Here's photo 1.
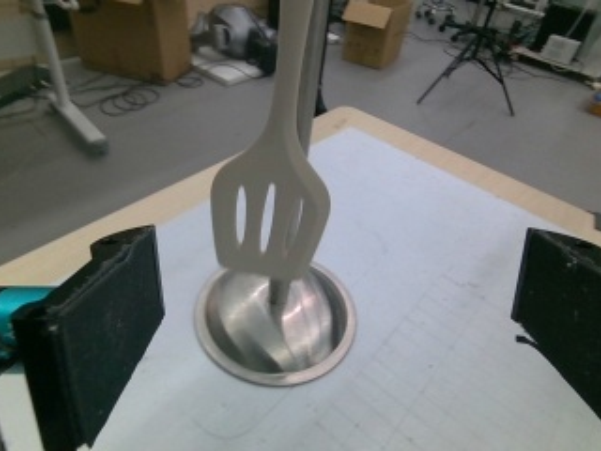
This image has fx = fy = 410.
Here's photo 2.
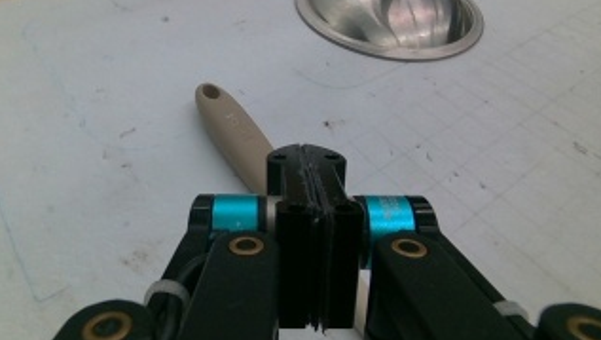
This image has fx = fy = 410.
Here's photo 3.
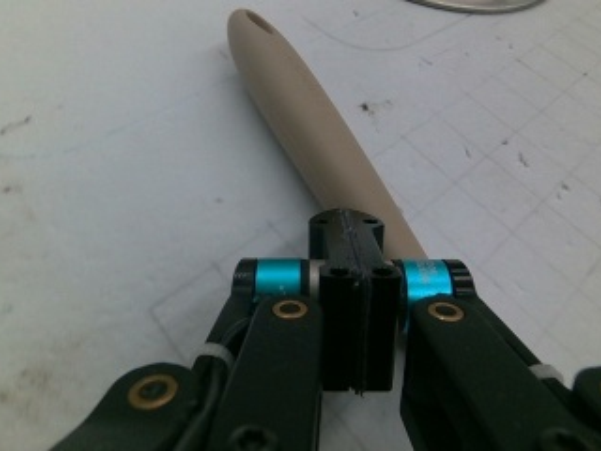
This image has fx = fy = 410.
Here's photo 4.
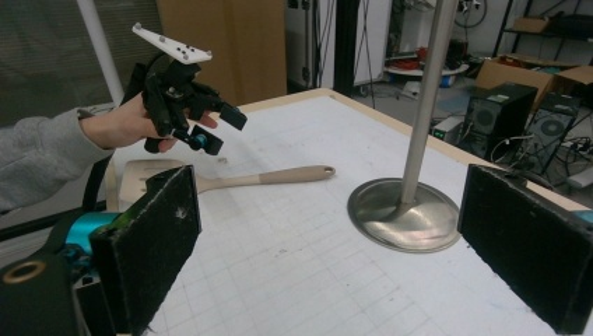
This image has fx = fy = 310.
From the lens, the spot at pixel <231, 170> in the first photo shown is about 27.5 cm away.
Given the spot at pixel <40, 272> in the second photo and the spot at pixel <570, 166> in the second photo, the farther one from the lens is the spot at pixel <570, 166> in the second photo.
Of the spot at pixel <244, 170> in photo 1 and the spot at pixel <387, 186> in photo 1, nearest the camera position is the spot at pixel <244, 170> in photo 1.
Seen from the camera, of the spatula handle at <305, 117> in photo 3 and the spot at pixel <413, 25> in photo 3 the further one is the spot at pixel <413, 25> in photo 3.
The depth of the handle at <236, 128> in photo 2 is 21.4 cm.
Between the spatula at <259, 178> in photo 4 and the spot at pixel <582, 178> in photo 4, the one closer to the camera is the spatula at <259, 178> in photo 4.
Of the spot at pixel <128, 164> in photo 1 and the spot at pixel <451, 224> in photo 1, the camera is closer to the spot at pixel <451, 224> in photo 1.
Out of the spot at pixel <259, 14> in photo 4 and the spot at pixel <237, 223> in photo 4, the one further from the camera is the spot at pixel <259, 14> in photo 4.
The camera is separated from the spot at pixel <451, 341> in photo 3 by 6.1 cm.
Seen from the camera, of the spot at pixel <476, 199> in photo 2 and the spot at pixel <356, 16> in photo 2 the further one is the spot at pixel <356, 16> in photo 2.
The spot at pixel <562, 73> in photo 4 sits 206.4 cm from the camera.
